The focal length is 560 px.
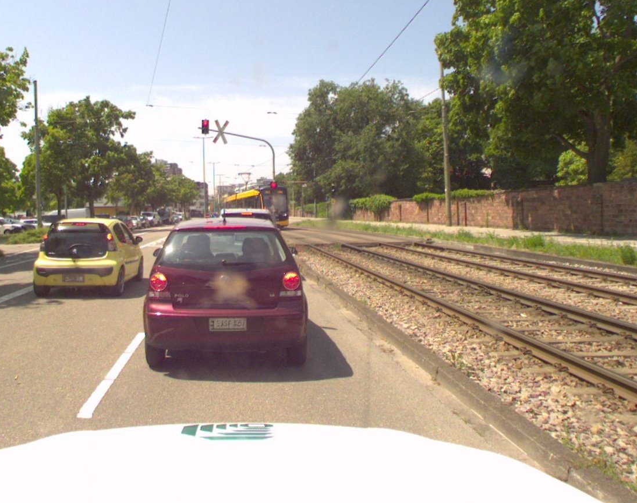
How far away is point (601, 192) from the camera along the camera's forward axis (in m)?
24.4

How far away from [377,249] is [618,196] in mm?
9041

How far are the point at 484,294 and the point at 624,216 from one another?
14.7 metres

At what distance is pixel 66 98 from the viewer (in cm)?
3782

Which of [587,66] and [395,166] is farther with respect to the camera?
[395,166]

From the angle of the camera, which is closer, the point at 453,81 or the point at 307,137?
the point at 453,81

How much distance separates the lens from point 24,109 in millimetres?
23270

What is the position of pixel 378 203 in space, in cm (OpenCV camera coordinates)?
(523, -465, 5582)

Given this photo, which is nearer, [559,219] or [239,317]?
[239,317]

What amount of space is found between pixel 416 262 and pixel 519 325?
8849mm

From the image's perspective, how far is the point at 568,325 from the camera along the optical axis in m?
8.14

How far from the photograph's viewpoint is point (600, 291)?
1070 cm

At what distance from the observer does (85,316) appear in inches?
316

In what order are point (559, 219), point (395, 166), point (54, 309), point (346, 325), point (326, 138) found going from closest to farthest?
point (346, 325) < point (54, 309) < point (559, 219) < point (395, 166) < point (326, 138)

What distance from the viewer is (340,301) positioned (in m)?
9.93

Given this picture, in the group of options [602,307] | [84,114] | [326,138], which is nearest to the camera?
[602,307]

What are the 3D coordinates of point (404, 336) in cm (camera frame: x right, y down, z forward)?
(90, 93, 675)

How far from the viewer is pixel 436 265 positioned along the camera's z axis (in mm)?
16336

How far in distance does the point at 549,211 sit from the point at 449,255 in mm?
10424

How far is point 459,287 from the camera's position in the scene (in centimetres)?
1188

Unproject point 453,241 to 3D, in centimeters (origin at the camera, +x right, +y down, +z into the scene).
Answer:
(498, -46, 2329)

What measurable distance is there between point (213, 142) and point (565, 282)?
21298mm

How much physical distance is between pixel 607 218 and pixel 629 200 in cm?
137
